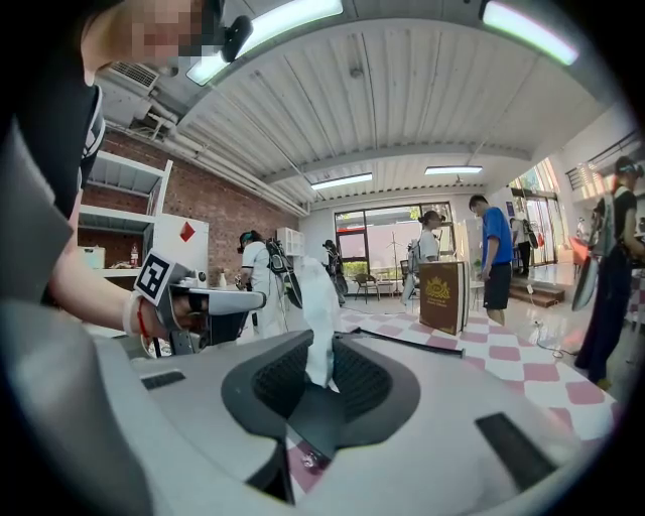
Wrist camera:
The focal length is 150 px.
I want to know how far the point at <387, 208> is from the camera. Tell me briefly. 4.35 m or so.
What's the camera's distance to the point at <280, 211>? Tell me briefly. About 4.05 m.
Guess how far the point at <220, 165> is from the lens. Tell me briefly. It's roughly 1.93 m from the lens.
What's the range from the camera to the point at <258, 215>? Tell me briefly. 3.22 m, roughly.
